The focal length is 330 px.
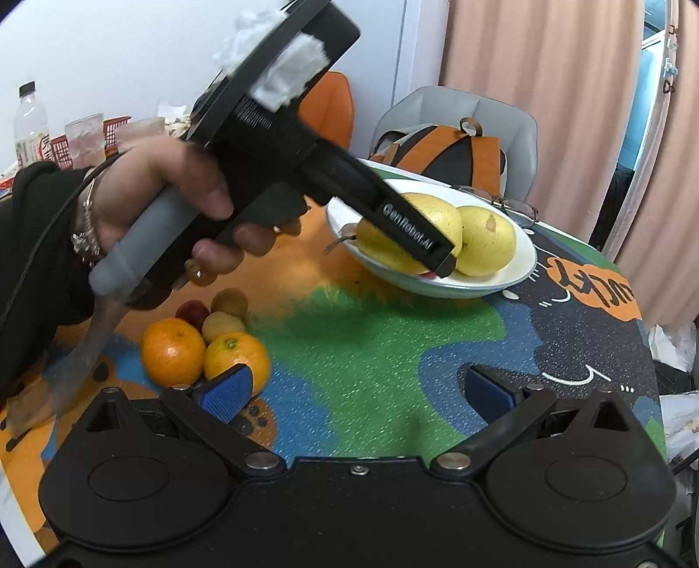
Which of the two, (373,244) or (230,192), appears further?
(373,244)

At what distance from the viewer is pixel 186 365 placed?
15.7 centimetres

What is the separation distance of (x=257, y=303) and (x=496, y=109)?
84.3cm

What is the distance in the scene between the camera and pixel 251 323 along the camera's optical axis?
222mm

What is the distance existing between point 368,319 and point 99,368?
0.665 ft

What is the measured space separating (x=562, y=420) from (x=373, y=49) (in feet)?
3.99

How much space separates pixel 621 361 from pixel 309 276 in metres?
0.30

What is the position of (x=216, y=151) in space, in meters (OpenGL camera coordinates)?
(-0.065, 0.062, -0.130)

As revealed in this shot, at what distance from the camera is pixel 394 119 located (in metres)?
0.83

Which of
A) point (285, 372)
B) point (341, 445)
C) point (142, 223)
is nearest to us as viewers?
point (142, 223)

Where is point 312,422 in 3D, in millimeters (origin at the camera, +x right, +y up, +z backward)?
(-26, -75, -170)

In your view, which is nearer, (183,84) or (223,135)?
(223,135)

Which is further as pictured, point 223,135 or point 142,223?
point 142,223

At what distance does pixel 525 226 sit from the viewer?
1.358ft

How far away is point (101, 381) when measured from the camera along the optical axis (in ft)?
0.53

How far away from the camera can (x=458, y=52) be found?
1132 mm

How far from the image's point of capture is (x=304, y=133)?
0.392 feet

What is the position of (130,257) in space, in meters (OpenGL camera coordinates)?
(-0.114, 0.015, -0.134)

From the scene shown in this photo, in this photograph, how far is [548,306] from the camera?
27.8cm

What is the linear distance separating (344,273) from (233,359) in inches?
5.58

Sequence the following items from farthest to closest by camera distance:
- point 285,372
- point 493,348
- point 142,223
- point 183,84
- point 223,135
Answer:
point 183,84, point 493,348, point 285,372, point 142,223, point 223,135

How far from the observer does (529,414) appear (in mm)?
73

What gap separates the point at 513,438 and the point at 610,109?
1573mm
